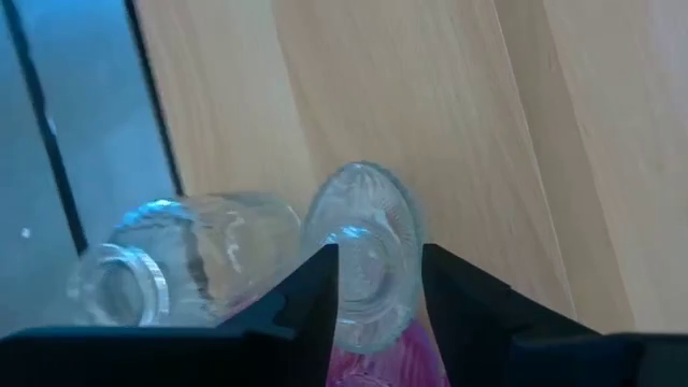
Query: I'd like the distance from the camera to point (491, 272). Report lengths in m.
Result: 0.175
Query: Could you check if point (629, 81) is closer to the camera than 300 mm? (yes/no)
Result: yes
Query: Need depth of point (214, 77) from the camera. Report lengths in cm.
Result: 20.3
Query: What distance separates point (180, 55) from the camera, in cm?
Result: 20.8
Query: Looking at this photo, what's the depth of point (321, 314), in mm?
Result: 72
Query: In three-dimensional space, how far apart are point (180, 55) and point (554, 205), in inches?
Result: 9.4
